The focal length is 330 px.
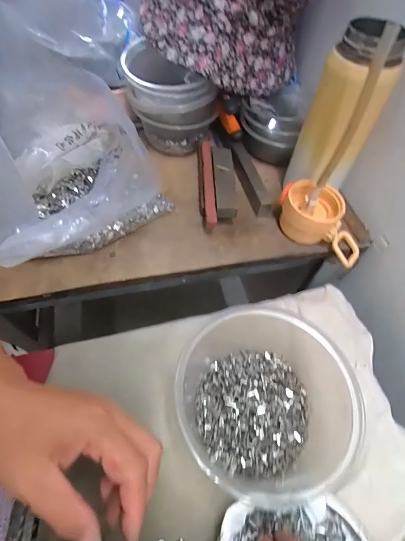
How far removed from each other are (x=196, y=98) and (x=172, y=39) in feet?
0.231

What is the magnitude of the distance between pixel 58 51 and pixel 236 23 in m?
0.195

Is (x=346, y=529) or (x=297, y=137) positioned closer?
(x=346, y=529)

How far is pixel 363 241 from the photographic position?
398 mm

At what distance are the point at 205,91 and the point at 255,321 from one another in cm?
26.4

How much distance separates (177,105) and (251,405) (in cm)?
33.0

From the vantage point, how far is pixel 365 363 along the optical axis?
0.359 metres

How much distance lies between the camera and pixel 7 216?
30.7 centimetres

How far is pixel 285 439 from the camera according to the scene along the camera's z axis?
10.99 inches

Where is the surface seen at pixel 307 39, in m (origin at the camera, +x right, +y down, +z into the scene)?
(0.173, -0.381, 0.530)

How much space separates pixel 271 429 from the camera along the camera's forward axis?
0.280m

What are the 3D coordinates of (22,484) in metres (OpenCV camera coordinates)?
(-0.100, 0.119, 0.183)

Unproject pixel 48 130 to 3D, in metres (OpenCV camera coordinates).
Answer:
(-0.199, -0.181, 0.417)

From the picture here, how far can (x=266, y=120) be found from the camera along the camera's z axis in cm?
42.0

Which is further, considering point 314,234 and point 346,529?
point 314,234

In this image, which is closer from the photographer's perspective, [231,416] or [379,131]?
[231,416]

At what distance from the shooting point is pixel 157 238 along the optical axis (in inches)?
14.91

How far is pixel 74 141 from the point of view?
0.341m

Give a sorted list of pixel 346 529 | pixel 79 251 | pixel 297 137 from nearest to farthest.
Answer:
pixel 346 529
pixel 79 251
pixel 297 137

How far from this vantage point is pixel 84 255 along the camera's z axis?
13.83 inches

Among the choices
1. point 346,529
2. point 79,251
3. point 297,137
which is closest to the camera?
point 346,529

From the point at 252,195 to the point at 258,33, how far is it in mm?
184

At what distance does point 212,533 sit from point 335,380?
0.521 feet
